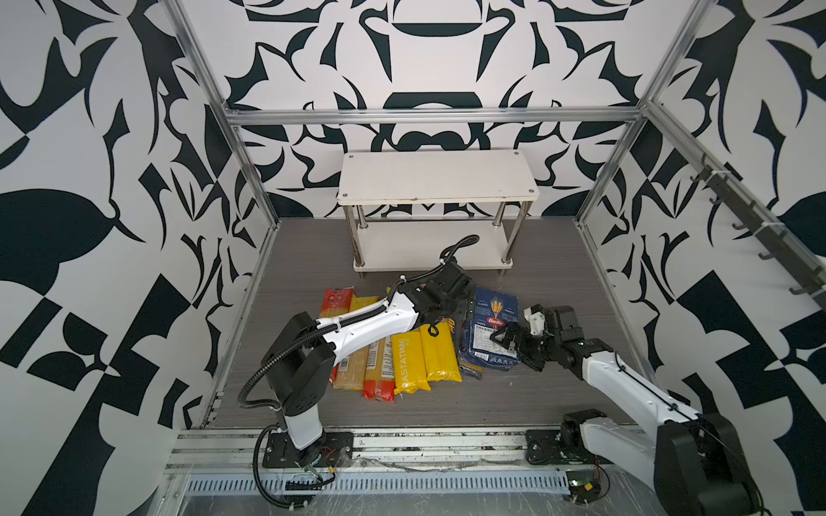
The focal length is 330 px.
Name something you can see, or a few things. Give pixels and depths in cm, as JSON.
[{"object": "red clear spaghetti bag", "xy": [379, 384], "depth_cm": 81.4}, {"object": "white cable duct", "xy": [463, 481], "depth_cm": 71.5}]
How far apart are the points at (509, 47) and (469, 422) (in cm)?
94.2
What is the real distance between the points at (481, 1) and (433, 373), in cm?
89.1
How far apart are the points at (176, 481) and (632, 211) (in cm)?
137.5
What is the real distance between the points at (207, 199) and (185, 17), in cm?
42.7
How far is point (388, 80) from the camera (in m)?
0.893
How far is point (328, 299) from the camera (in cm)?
98.4
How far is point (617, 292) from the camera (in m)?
1.084
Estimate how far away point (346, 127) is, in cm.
99.4
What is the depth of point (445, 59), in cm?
85.1
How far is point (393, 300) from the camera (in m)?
0.577
